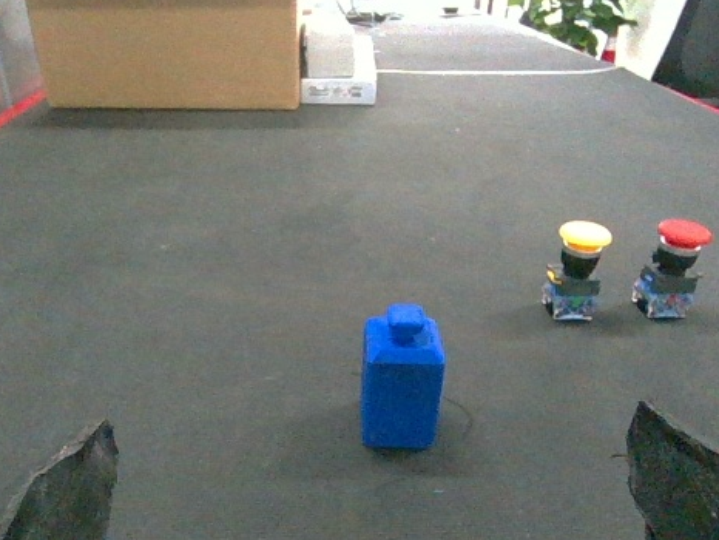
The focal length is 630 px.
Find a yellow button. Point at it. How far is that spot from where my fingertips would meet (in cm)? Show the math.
Where the fingertips would meet: pixel (367, 442), depth ≈ 10.0 cm
Yellow button: pixel (585, 236), depth ≈ 48.4 cm
Forward = object depth - fingertip depth = 48.4 - 10.0 = 38.4 cm
Right of the fingertips ≈ 20.2 cm
Down from the fingertips ≈ -7.2 cm
Total distance = √(forward² + right² + down²) = √(38.4² + 20.2² + (-7.2)²) = 44.0 cm
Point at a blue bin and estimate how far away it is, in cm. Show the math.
Position in the image: (403, 360)
Edge pixels: (363, 375), (444, 377)
Apparent size = √((444 - 363)² + (377 - 375)²) = 81 px
Real size ≈ 4.7 cm
Depth = focal length · real size / apparent size = 630 · 4.7 / 81 = 36.6 cm
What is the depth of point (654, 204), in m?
0.759
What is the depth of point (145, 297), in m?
0.566
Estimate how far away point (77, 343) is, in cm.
50.3
